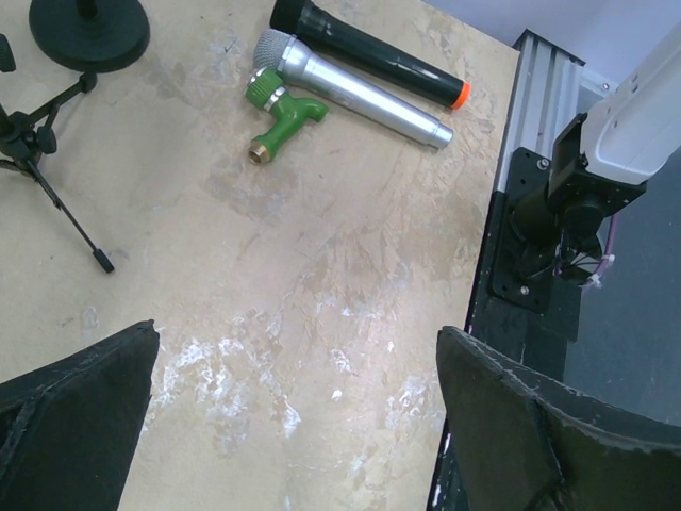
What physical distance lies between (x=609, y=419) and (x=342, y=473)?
0.355m

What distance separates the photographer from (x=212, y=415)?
37.4cm

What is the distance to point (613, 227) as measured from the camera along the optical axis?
52.7cm

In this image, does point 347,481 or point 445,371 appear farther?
point 347,481

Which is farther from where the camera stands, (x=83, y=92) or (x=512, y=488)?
(x=83, y=92)

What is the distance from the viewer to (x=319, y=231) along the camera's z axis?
45.9 cm

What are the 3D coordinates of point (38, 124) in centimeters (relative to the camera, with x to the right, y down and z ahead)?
(-27.7, -12.0, 40.5)

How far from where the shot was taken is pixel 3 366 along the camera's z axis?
0.339m

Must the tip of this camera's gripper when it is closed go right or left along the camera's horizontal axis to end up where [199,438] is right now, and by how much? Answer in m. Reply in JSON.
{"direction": "left", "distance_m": 0.101}

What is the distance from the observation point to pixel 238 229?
0.434 metres

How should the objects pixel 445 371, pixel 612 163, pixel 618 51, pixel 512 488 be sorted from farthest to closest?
1. pixel 618 51
2. pixel 612 163
3. pixel 445 371
4. pixel 512 488

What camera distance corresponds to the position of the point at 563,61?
0.656 meters

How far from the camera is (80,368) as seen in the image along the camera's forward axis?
9.8 centimetres

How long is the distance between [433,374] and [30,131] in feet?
1.333

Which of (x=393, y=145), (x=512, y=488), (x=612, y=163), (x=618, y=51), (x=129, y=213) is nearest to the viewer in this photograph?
(x=512, y=488)

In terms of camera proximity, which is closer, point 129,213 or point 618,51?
point 129,213

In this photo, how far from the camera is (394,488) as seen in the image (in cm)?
40.0

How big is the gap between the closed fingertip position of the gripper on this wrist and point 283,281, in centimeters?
28.6

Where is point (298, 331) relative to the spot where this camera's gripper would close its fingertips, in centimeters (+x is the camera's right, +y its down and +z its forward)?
(-2.5, 4.4, 27.2)

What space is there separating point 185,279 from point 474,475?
0.339 metres

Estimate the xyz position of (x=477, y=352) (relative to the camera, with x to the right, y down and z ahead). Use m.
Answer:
(0.034, 0.024, 0.115)

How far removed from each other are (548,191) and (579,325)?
0.515 ft

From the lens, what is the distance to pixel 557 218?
0.458 meters

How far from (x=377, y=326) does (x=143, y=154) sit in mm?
279

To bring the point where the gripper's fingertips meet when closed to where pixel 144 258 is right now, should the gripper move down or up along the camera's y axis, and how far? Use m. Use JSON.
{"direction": "up", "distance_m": 0.023}

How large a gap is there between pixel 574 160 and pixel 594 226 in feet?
0.224

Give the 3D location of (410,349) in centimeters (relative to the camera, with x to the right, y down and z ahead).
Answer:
(6.7, 9.2, 44.8)
